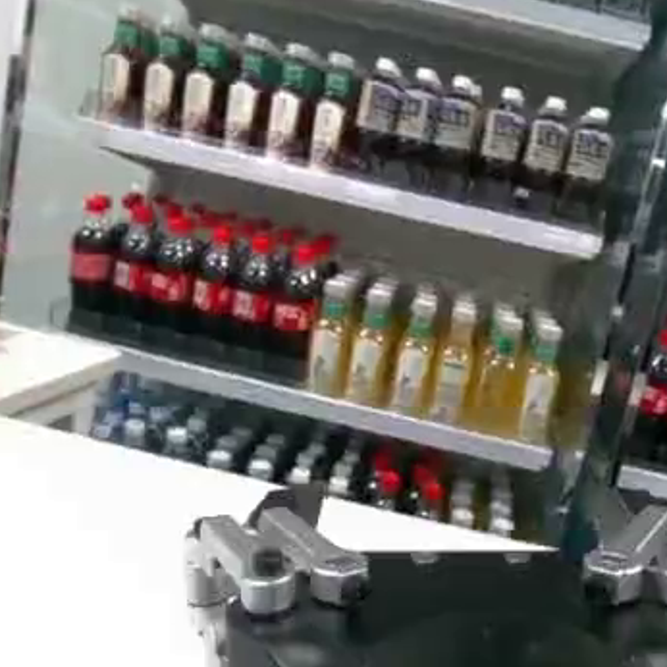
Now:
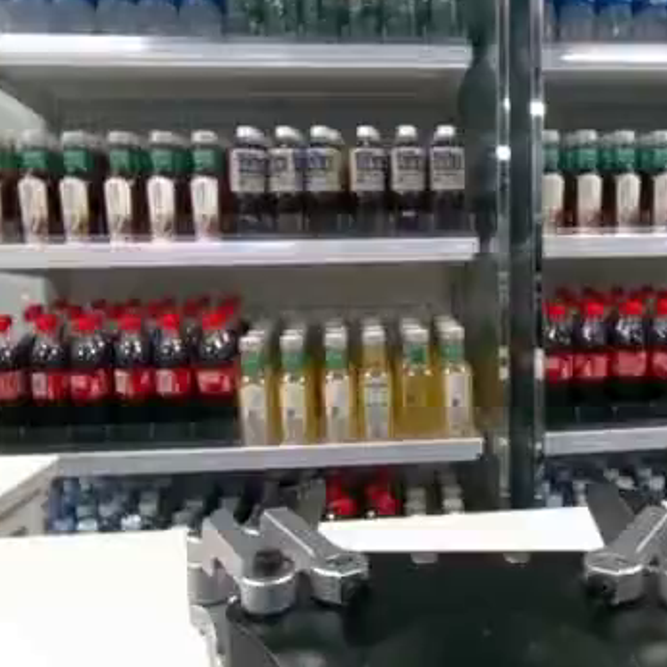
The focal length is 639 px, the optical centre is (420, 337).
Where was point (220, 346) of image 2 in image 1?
[306, 282]
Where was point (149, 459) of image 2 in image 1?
[209, 377]
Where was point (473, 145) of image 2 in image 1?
[623, 136]
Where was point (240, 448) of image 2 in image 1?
[299, 391]
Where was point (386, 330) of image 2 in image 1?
[478, 310]
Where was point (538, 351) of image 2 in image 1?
[639, 376]
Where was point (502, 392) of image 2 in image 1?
[587, 408]
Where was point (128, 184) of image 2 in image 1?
[254, 92]
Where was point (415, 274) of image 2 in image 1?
[521, 259]
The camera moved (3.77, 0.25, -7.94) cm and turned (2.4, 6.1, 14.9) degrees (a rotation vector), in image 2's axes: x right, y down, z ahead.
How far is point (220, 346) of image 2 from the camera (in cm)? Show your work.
Same point in image 1: (306, 282)
Lens distortion: small
Without the rotation = (306, 282) rotated by (-2.4, -6.1, -14.9) degrees = (228, 348)
Shift in x = 228 - 220 = 8 px, too small to triangulate
Estimated depth ≈ 110.6 cm
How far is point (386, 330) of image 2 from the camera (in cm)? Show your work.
Same point in image 1: (478, 310)
Lens distortion: small
Without the rotation = (478, 310) rotated by (-2.4, -6.1, -14.9) degrees = (405, 331)
Shift in x = 405 - 386 = 19 px
Pixels from centre = 405 - 420 = -15 px
Depth = (focal length * move right - pixels from centre * move ahead) / shift = (639 * 3.77 - (-15) * (-7.94)) / 19 = (2409.03 - 119.1) / 19 = 2289.93 / 19 = 120.5 cm
